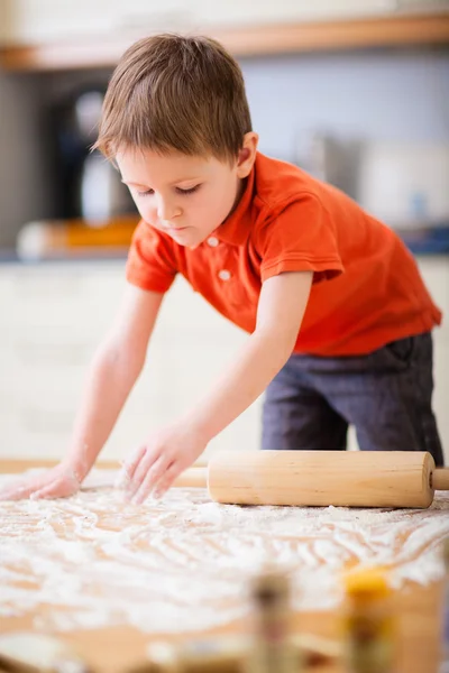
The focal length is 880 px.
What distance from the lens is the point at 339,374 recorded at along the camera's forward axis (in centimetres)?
135

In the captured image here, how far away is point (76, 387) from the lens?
2.54m

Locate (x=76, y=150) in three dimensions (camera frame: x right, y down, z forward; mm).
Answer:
(-507, -638, 3033)

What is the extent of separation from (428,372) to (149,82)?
0.67 meters

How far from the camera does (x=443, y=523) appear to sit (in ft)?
2.67

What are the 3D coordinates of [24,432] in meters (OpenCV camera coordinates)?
(-0.59, 0.28, 2.58)

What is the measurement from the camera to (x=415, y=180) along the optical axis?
268 cm

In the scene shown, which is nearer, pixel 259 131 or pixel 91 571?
pixel 91 571

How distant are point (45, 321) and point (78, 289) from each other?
14 cm

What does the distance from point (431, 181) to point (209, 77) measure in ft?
5.98

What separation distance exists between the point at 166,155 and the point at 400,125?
6.56 ft

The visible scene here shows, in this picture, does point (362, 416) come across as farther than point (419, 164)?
No

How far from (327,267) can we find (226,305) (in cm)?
25

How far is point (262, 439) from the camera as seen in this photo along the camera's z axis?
1475mm

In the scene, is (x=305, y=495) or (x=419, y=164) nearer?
(x=305, y=495)

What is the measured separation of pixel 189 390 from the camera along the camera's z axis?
2441 millimetres

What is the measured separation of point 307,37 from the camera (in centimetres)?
257

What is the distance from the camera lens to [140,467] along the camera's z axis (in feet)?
2.67

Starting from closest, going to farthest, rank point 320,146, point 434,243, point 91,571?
point 91,571
point 434,243
point 320,146

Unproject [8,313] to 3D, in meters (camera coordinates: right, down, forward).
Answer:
(-0.62, -0.07, 2.55)

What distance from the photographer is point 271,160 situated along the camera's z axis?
112cm

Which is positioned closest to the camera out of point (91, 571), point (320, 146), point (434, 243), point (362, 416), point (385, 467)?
point (91, 571)

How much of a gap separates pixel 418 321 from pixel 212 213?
482 mm
